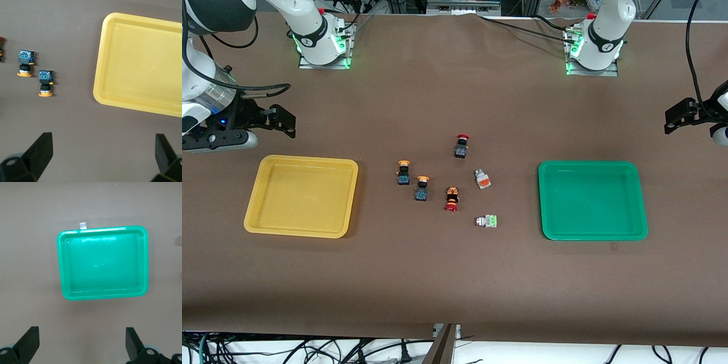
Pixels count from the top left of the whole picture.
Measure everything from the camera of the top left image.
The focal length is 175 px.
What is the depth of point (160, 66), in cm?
52.1
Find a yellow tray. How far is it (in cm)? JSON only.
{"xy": [157, 107], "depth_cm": 52.6}
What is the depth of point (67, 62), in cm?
53.6
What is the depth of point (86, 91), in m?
0.547
